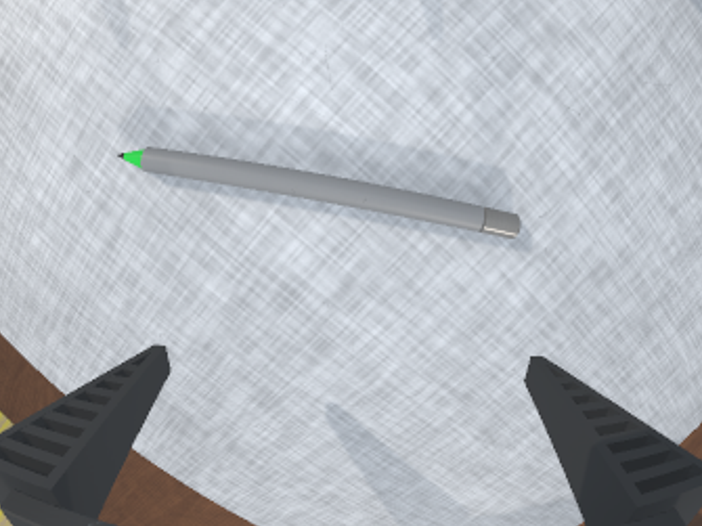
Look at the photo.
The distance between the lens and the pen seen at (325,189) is 0.127 meters.
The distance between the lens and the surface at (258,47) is 0.120 meters.
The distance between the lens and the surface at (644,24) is 0.111 meters.
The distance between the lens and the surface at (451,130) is 0.129 meters.
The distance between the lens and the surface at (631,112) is 0.123 meters.
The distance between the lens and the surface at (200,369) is 0.162 meters.
